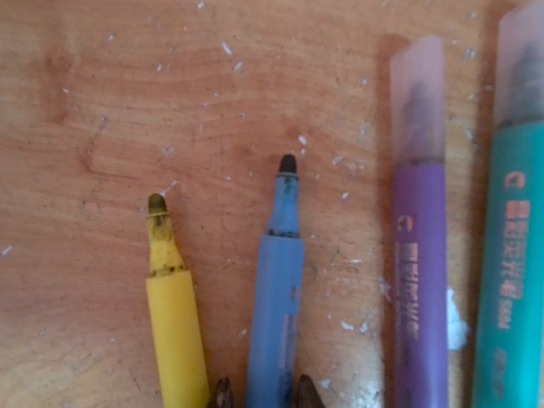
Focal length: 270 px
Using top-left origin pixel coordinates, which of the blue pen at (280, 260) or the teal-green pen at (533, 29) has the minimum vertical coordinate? The teal-green pen.
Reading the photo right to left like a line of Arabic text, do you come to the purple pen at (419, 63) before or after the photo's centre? Before.
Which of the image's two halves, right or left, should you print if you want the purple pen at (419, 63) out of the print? Left.
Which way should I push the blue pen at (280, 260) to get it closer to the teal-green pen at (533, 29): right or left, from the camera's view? Right.
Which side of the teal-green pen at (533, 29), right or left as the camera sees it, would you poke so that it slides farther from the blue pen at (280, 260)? Left.
